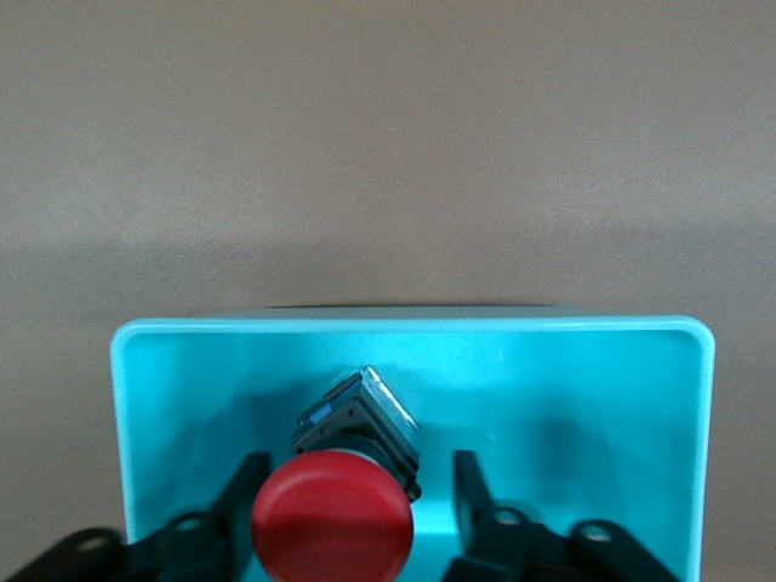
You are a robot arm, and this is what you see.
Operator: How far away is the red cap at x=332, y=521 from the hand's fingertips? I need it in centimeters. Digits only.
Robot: 5.9
